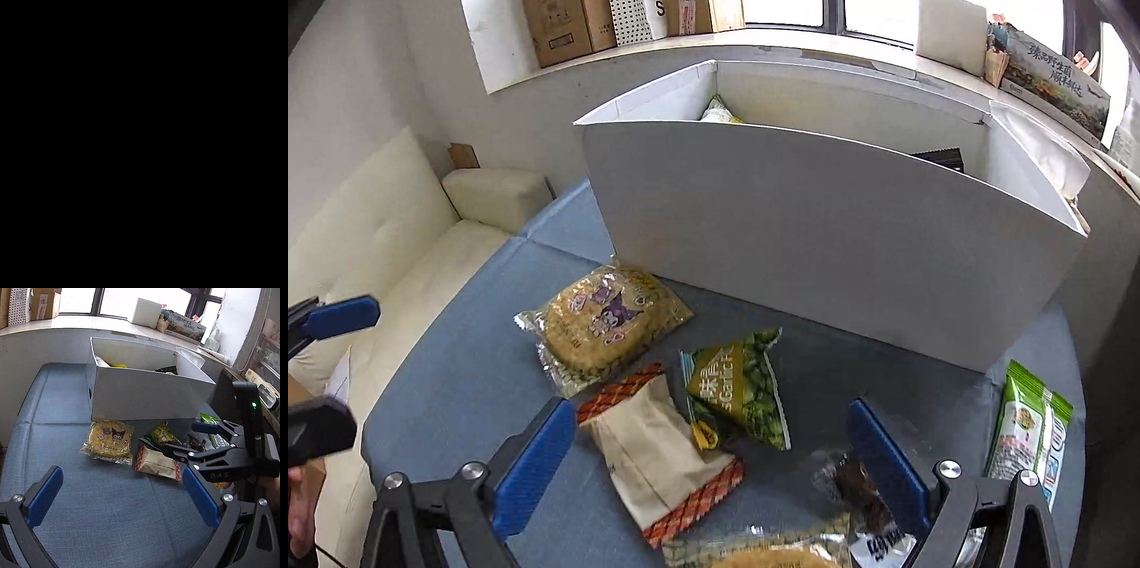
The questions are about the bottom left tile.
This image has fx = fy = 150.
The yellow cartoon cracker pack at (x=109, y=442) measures 3 in across.
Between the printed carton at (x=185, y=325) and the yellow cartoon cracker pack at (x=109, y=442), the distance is 35 in.
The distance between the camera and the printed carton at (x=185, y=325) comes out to 27 in.
